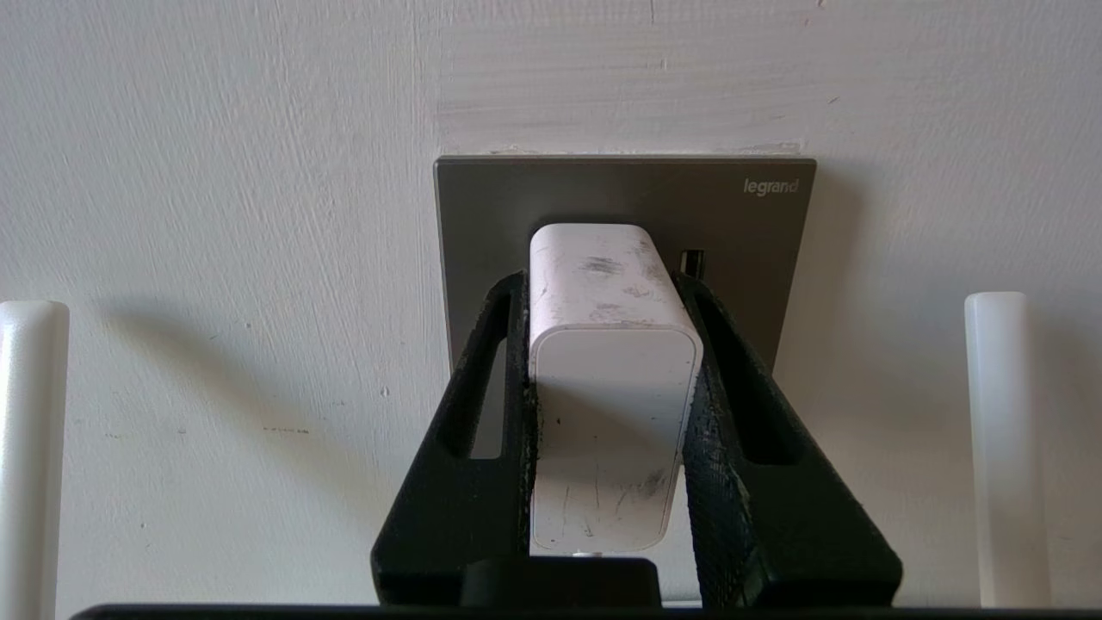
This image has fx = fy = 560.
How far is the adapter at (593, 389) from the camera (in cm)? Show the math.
Physical span ≈ 2.7 cm
Edges: (536, 389), (693, 389)
Apparent span = 693 - 536 = 157 px
Depth = focal length × physical span / apparent span = 560 × 2.7 / 157 = 9.6 cm
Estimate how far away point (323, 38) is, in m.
0.127
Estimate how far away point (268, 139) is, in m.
0.135
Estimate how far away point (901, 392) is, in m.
0.173
